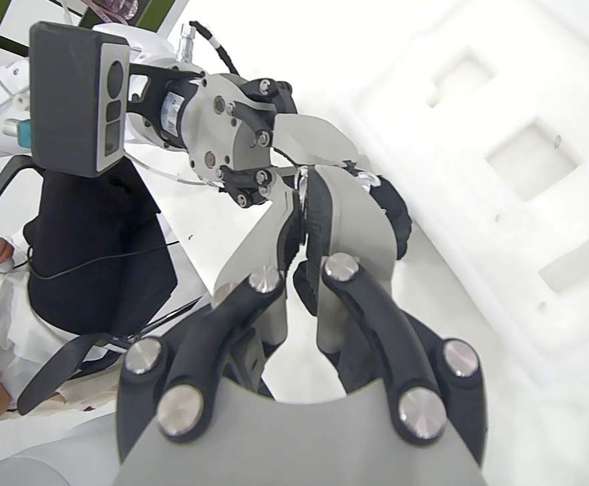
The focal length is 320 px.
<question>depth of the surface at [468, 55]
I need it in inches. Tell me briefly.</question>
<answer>Measured from the camera, the surface at [468, 55] is 10 in away.</answer>
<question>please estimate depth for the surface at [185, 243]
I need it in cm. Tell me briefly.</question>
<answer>The distance between the lens and the surface at [185, 243] is 50 cm.</answer>
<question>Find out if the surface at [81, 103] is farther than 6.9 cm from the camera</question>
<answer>Yes.</answer>
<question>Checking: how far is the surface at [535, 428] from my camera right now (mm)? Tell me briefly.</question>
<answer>Relative to the camera, the surface at [535, 428] sits at a depth of 275 mm.</answer>
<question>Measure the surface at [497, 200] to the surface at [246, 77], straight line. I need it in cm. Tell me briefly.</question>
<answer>A string stretched from the surface at [497, 200] to the surface at [246, 77] would measure 35 cm.</answer>
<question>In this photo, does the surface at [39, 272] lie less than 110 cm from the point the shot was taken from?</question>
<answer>Yes.</answer>
